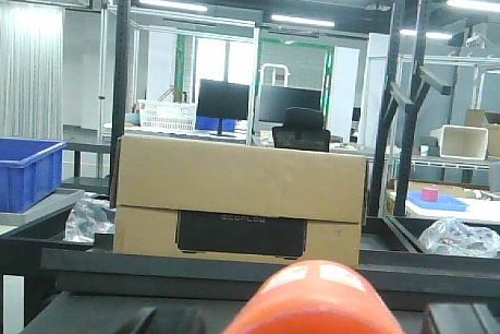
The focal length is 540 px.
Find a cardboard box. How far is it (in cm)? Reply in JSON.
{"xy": [204, 200], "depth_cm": 97.0}
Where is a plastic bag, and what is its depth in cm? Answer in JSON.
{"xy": [449, 238], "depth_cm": 169.0}
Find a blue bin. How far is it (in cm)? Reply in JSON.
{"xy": [13, 173], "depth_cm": 139.9}
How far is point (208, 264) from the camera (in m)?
0.970
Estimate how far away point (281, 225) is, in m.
0.994
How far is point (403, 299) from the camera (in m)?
1.016
